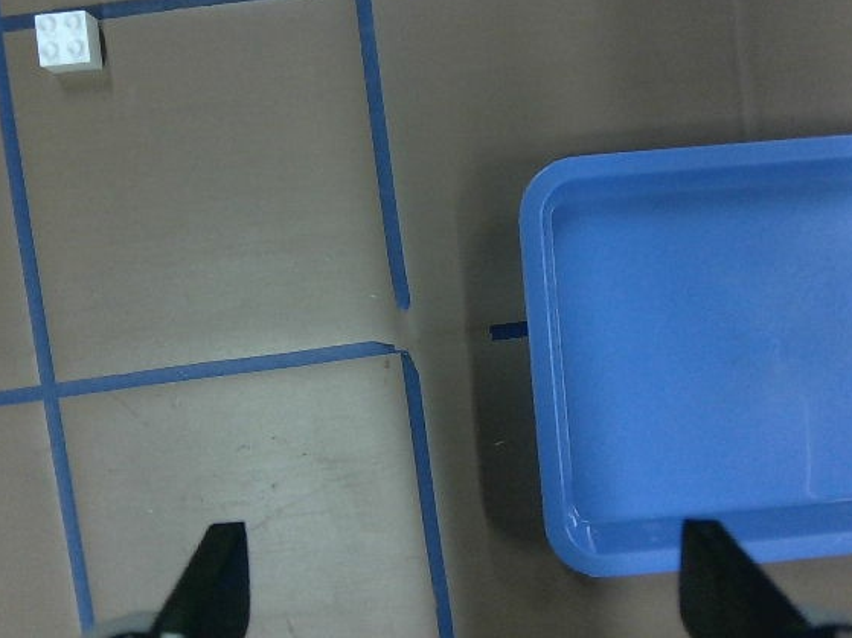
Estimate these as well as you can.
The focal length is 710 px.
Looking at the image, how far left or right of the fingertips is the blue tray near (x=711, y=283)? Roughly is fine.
19 cm right or so.
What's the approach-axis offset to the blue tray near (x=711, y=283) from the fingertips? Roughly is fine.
About 31 cm, forward only.
